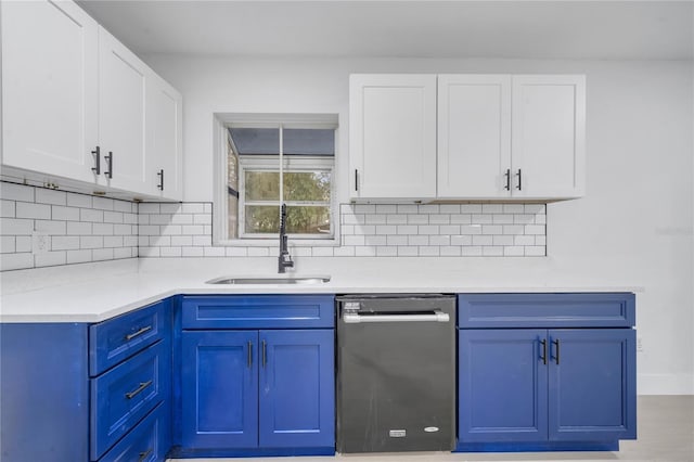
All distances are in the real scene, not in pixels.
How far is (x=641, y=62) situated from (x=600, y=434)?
2.48 meters

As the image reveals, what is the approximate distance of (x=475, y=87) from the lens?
1.95 m

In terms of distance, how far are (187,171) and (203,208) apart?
276 mm

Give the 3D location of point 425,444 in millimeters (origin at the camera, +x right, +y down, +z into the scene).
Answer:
(392, 1061, 1671)

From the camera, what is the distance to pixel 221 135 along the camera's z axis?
2.43 m

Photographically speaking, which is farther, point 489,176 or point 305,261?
point 305,261

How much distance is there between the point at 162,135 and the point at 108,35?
1.86 ft

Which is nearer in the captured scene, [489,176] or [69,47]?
[69,47]

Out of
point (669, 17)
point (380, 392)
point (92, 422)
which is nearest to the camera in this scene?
point (92, 422)

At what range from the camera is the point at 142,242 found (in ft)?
7.51

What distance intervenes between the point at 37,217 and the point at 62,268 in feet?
0.89

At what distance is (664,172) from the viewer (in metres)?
2.40

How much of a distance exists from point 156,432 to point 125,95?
5.25ft

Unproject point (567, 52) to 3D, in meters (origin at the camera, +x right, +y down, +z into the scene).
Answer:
(1.50, -1.21, 2.29)

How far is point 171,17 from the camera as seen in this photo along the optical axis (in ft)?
6.30

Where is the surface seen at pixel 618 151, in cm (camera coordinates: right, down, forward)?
(194, -57, 239)

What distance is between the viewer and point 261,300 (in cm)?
166

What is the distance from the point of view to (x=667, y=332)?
7.93 feet

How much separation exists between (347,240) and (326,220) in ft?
0.92

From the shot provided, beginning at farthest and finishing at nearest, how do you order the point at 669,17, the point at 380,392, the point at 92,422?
the point at 669,17, the point at 380,392, the point at 92,422

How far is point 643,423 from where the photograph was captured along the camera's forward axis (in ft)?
6.72

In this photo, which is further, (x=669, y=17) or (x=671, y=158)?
(x=671, y=158)

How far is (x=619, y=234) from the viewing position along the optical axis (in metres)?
2.40
